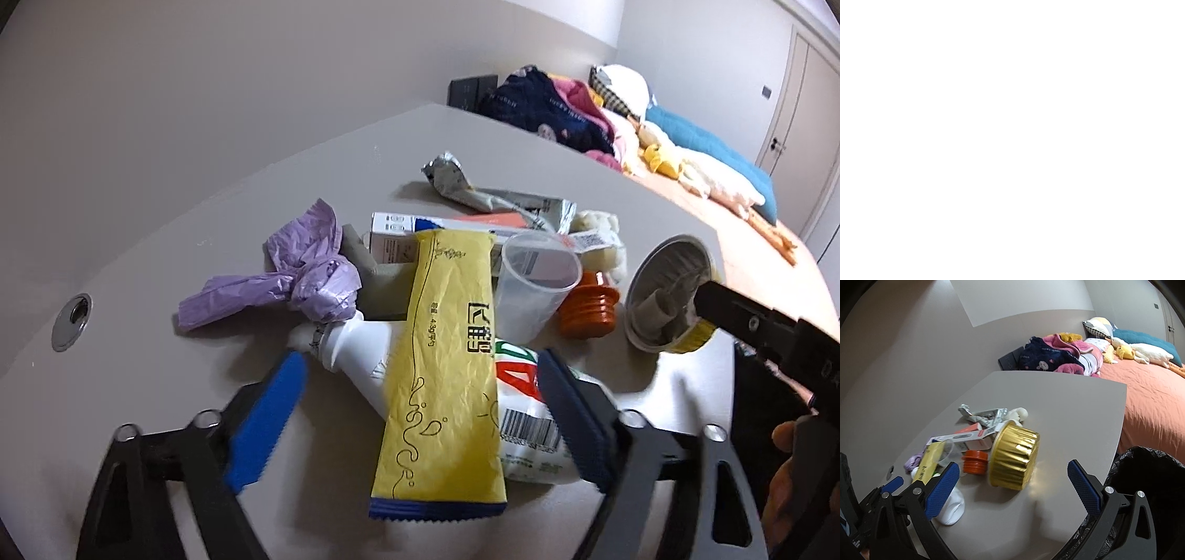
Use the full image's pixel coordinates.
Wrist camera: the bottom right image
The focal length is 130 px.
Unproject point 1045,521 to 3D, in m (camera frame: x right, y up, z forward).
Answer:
(0.037, -0.108, 0.116)

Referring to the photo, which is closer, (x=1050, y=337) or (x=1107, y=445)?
(x=1107, y=445)

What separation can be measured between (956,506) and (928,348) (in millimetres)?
462

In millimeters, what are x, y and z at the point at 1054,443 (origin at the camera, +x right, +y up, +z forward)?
(61, -28, 188)

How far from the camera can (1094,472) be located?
134 millimetres

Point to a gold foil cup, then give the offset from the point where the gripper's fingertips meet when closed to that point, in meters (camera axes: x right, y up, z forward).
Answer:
(1014,456), offset (0.001, 0.008, -0.012)

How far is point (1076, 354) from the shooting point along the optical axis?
0.449 metres

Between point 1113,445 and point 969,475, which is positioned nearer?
point 1113,445

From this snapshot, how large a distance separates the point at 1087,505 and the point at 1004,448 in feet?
0.278

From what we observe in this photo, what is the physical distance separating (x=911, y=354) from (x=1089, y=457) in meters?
0.528

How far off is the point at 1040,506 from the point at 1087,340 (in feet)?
5.135

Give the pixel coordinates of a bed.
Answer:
[1152,401]

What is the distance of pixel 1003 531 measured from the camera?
12.1 cm

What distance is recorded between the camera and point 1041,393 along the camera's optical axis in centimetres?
29.2

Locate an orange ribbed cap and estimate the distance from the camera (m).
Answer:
(975, 462), 0.173 m

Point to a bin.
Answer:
(1150, 495)

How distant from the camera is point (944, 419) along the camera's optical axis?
1.264ft

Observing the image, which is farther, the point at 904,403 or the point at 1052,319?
the point at 1052,319

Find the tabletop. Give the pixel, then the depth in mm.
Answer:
[1055,401], 255 mm

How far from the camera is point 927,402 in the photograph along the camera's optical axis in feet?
1.277

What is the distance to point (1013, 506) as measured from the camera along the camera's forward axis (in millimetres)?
142

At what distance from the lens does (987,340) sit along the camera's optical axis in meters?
0.467
